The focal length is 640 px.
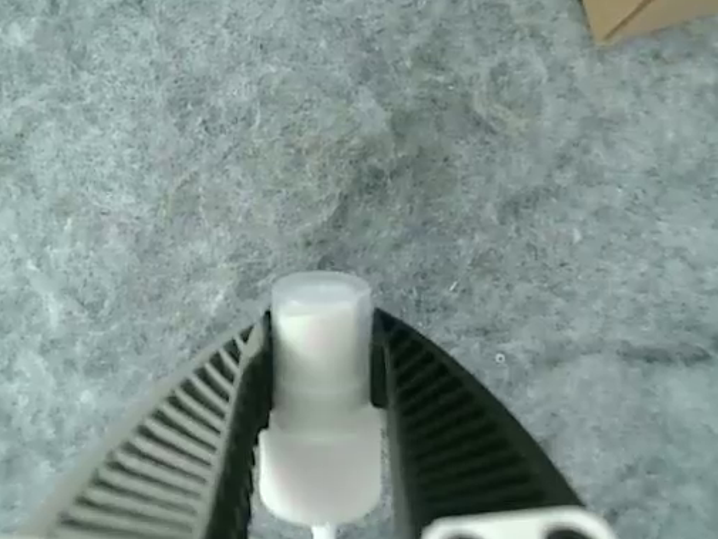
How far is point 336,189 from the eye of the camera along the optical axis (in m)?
0.186

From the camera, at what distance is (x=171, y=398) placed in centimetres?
10.4

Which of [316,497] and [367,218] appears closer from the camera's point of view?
[316,497]

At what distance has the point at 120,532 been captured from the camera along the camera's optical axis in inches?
3.13

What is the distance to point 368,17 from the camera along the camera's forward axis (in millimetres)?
192

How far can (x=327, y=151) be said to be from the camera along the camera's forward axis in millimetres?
187

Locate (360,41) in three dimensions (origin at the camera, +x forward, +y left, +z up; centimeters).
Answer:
(19.1, 0.0, 6.8)

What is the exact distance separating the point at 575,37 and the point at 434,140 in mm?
53

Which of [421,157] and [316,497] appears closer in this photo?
[316,497]

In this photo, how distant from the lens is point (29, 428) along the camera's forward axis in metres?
0.183

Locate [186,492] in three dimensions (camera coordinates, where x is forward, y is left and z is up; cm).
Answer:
(8.7, 2.3, -3.0)

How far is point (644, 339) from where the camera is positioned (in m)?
0.185

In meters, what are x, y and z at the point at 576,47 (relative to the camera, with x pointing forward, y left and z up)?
(0.191, -0.065, 0.066)

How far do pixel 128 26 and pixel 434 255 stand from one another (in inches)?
4.49

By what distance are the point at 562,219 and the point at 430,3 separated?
0.248 ft

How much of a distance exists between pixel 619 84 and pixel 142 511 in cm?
17.3

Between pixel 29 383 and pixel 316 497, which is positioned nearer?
pixel 316 497

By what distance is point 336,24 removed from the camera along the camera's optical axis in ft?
0.628

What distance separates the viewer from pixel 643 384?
0.184 meters

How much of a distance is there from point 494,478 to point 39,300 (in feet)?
0.481

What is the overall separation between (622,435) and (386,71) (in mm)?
125
